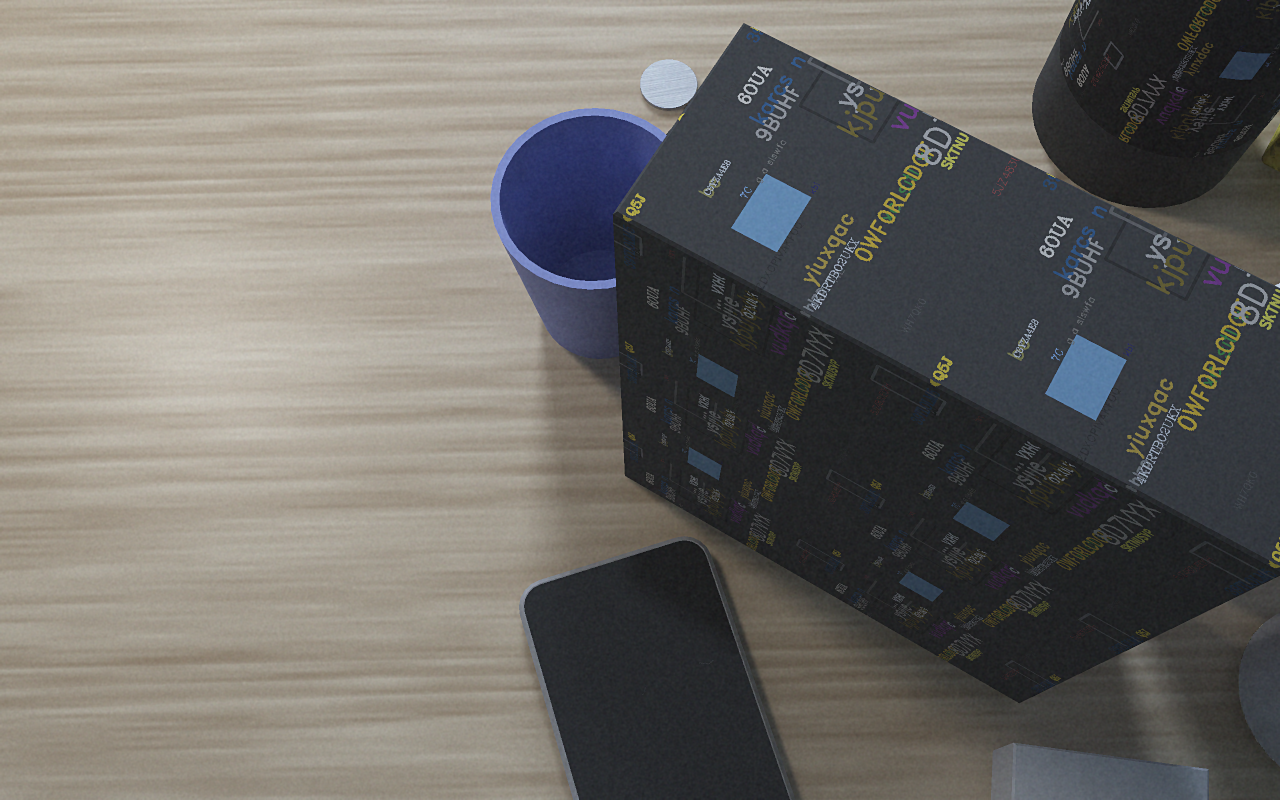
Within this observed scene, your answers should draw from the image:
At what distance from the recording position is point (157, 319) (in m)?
0.526

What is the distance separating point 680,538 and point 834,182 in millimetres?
207

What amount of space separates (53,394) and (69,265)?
0.056m

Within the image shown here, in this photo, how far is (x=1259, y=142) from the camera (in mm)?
552

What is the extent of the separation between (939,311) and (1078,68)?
0.253 metres

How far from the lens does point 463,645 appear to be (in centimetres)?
48.0

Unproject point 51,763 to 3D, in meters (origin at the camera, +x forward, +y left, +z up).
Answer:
(0.466, 0.208, -0.129)

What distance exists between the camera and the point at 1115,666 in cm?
47.7

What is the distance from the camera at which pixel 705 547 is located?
1.593ft

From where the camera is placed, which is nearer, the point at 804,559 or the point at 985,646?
the point at 985,646

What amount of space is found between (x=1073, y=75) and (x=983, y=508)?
244mm

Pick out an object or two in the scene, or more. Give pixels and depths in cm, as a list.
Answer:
- coin (668, 85): 56.0 cm
- cup (571, 218): 50.7 cm

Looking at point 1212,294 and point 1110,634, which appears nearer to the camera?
point 1212,294

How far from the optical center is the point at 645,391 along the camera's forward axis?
403mm

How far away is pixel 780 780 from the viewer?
1.495 ft

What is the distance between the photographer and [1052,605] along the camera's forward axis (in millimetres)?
368

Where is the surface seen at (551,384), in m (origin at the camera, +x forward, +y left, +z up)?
(0.516, 0.035, 0.006)

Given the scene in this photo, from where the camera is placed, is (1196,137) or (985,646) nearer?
(985,646)
